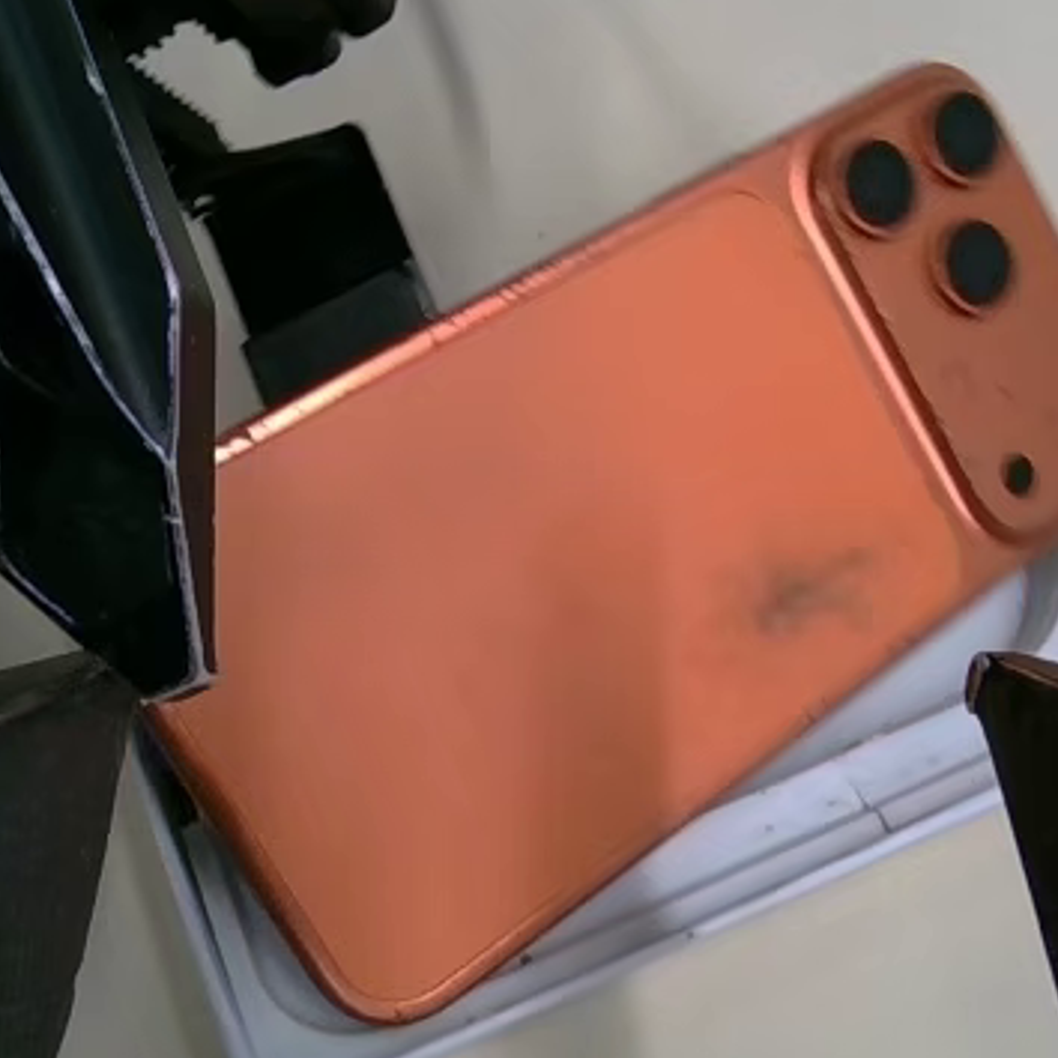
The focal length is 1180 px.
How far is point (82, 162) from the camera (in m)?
0.079
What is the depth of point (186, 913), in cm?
17.1
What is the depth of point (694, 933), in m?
0.173
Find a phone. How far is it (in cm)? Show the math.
Position in the image: (572, 551)
Opposite edges: (488, 297), (786, 741)
Size in the image = √((786 - 488)² + (741 - 297)²) = 535 px
Actual size ≈ 7.2 cm
Depth = focal length · actual size / size in the image = 1180 · 7.2 / 535 = 15.9 cm
